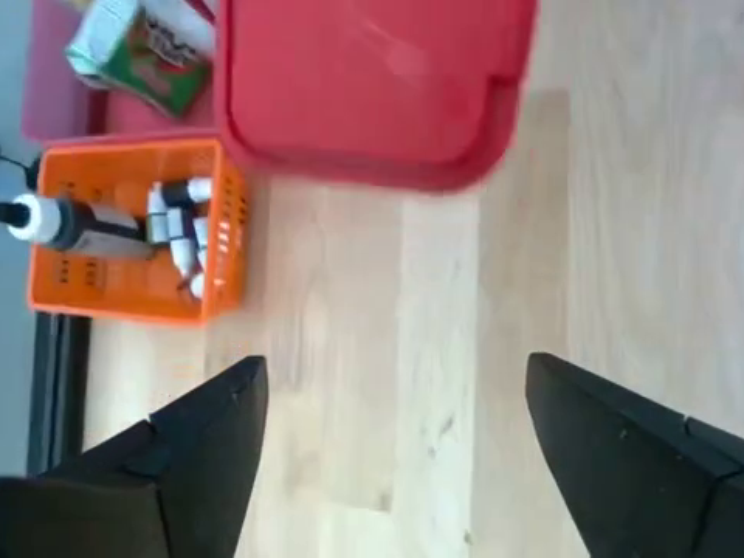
The distance from the camera to the small bottle seen at (70, 225) is 30.5 cm.
Relative to the gripper, the small bottle seen at (70, 225) is on the left.
